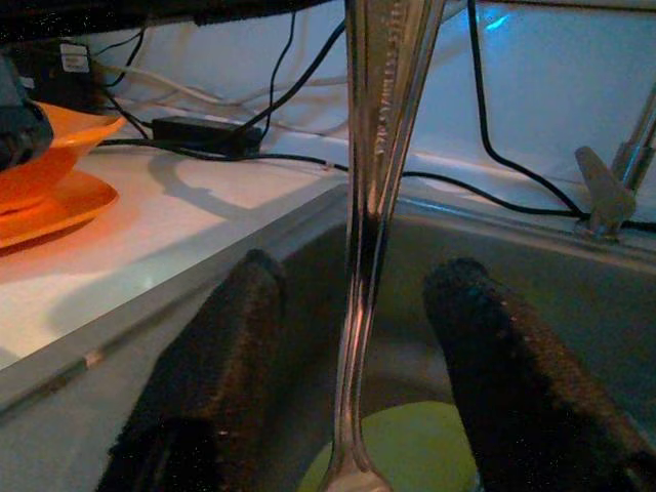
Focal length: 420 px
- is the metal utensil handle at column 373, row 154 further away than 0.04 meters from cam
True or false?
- True.
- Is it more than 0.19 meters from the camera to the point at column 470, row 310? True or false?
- False.
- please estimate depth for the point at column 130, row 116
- Around 0.586 meters.
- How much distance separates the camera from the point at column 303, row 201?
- Around 0.390 meters.
